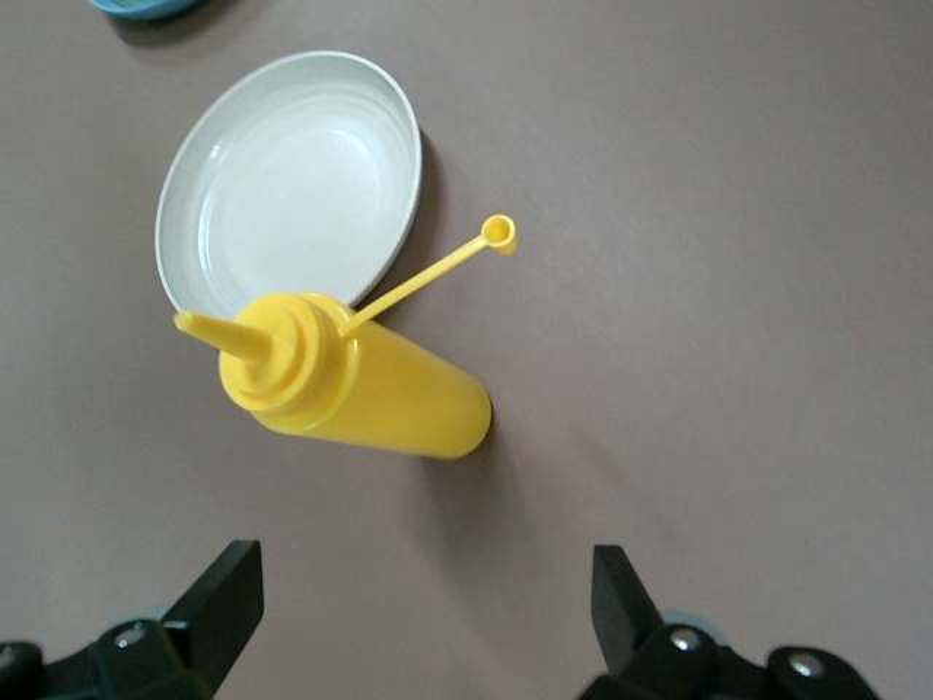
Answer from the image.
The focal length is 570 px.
the yellow squeeze bottle alignment move from the gripper's centerline:
0.036m left / 0.056m up.
the yellow squeeze bottle z-depth:
0.166m.
